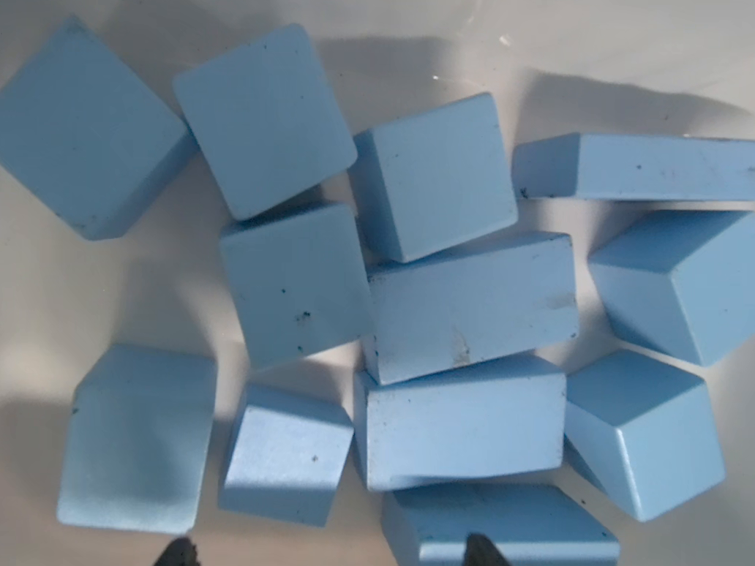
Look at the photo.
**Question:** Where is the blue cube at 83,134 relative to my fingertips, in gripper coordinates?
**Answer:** Left: 4.9 cm, then up: 6.6 cm, then forward: 3.6 cm

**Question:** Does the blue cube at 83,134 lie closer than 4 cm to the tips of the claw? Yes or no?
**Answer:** No

